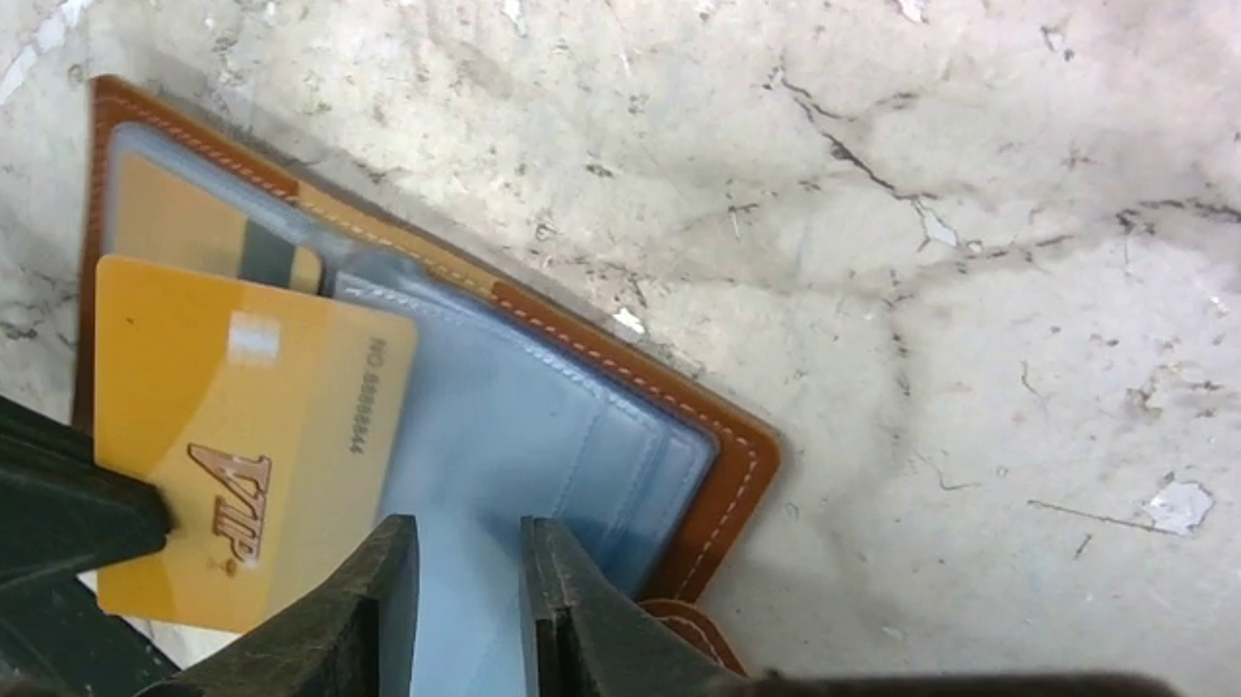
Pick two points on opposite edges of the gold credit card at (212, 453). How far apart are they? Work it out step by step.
Real span ≈ 5.4 cm
Edges: (95, 430), (380, 487)
Apparent span = √((380 - 95)² + (487 - 430)²) = 291 px
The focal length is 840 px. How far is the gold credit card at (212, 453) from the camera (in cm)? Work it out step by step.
Distance from the camera = focal length · real span / apparent span = 840 · 5.4 / 291 = 15.6 cm
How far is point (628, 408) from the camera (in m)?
0.14
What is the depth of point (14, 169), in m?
0.23
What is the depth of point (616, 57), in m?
0.14
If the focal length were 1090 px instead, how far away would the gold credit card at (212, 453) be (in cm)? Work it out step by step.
Distance from the camera = focal length · real span / apparent span = 1090 · 5.4 / 291 = 20.2 cm
